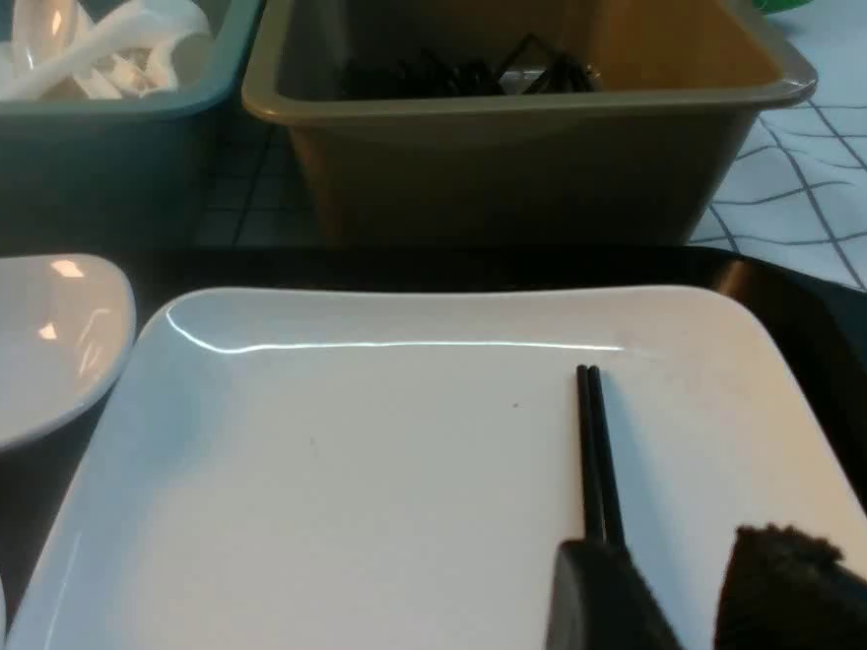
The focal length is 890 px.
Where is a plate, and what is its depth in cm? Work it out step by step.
Location: (319, 513)
Edges: (65, 500), (853, 497)
Apparent size = sqrt((853 - 65)^2 + (500 - 497)^2) = 788 px
Physical size: about 25.4 cm
Distance = focal length * physical size / apparent size = 890 * 25.4 / 788 = 28.7 cm
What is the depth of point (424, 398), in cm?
35.5
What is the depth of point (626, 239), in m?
0.423
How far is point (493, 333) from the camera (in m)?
0.369
